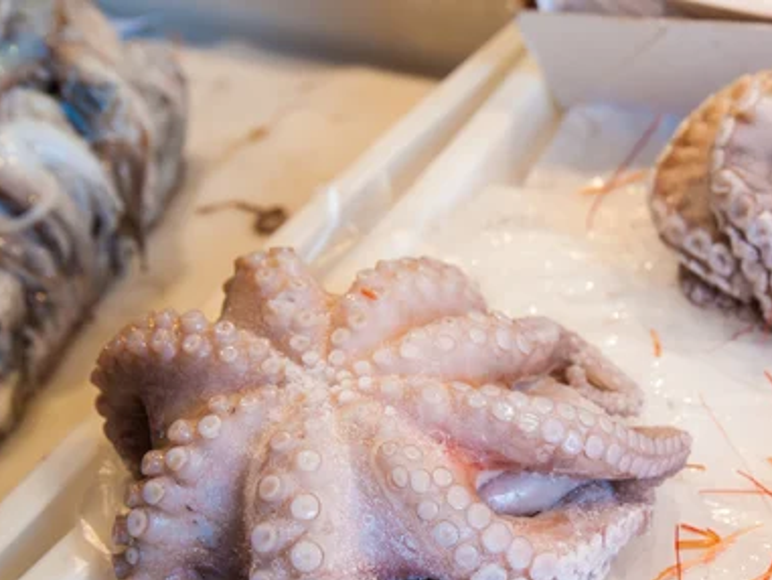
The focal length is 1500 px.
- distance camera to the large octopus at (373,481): 49.6 cm
